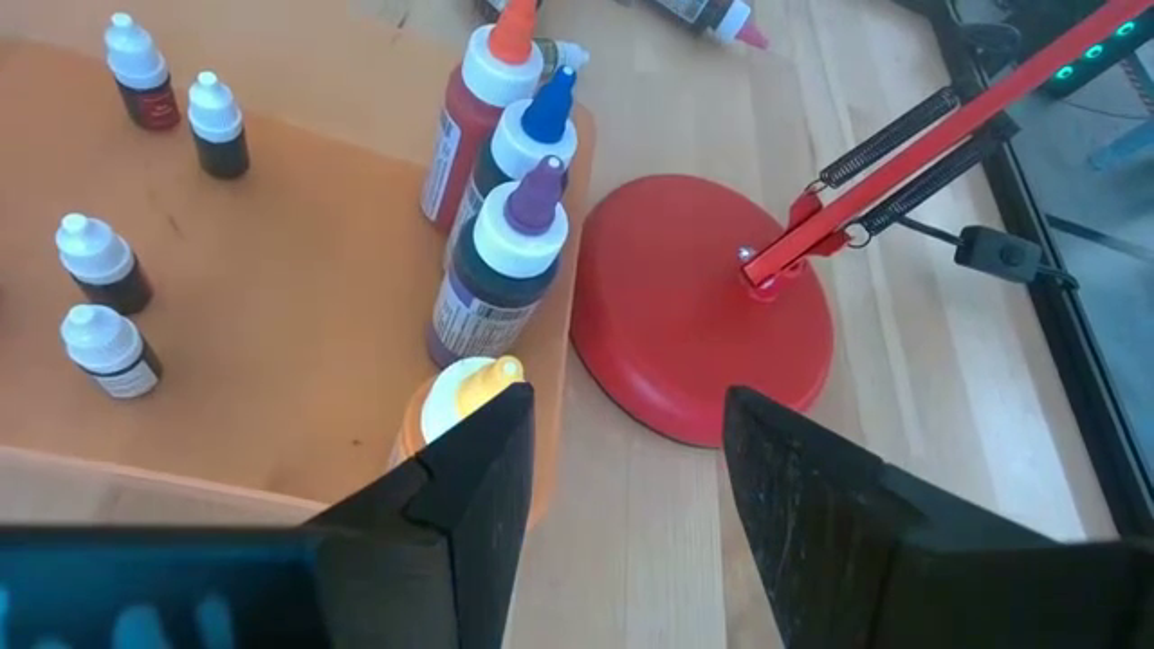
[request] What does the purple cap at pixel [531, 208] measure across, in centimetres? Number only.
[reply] 1.3
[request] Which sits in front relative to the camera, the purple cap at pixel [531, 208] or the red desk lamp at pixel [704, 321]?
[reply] purple cap
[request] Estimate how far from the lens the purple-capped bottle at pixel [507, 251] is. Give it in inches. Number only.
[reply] 6.8
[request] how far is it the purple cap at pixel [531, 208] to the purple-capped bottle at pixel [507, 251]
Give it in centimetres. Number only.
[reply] 1.5
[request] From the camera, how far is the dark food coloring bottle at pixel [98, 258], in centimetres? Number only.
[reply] 18.3
